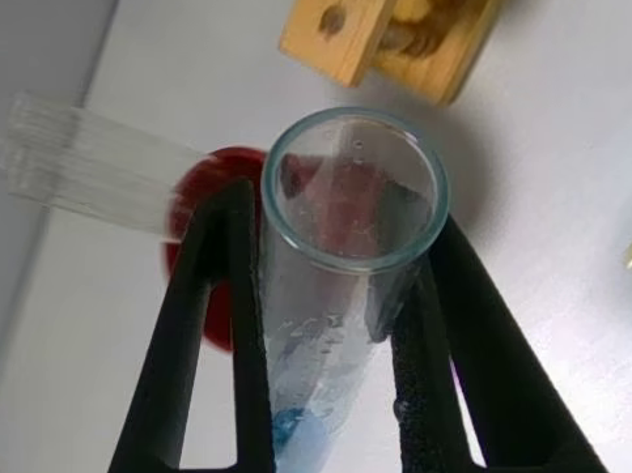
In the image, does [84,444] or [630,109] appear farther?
[84,444]

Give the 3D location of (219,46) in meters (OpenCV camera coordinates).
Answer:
(-0.052, -0.101, 0.446)

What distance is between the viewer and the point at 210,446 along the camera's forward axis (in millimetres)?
470

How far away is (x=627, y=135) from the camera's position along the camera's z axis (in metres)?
0.33

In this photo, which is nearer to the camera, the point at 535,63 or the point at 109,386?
the point at 535,63

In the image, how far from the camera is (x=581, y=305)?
0.35m

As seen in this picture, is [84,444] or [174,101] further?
[84,444]

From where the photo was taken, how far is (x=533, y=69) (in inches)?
13.76

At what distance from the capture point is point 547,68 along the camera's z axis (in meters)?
0.35

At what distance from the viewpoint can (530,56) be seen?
0.35m

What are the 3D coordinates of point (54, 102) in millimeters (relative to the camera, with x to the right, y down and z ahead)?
(-157, -80, 494)

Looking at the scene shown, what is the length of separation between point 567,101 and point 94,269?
12.08 inches

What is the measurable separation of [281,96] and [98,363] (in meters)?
0.22

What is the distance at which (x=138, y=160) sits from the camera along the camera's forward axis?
321 millimetres

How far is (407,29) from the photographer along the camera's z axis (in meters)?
0.34

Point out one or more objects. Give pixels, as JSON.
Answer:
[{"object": "red cup", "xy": [194, 192]}, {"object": "empty clear tube", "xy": [83, 165]}]

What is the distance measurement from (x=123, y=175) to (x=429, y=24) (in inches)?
5.58

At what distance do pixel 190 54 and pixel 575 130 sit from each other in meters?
0.21
